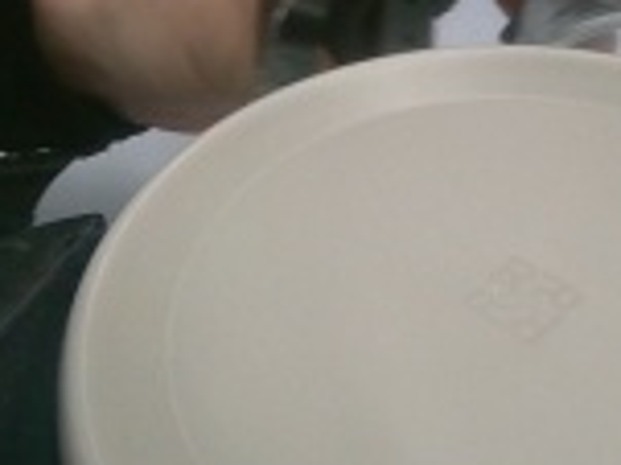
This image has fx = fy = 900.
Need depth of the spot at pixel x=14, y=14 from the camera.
That's 26.3 centimeters.
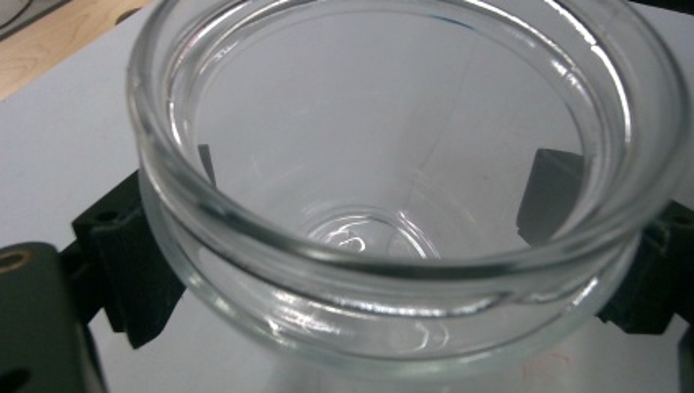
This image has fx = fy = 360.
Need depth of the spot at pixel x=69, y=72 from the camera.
That's 27.1 centimeters.
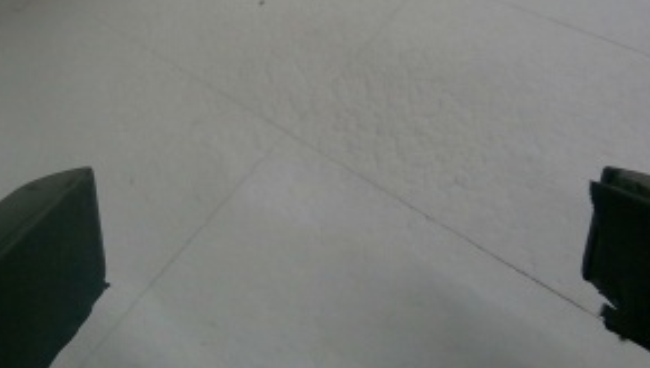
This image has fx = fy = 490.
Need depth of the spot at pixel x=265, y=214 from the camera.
That's 15.6 centimeters.
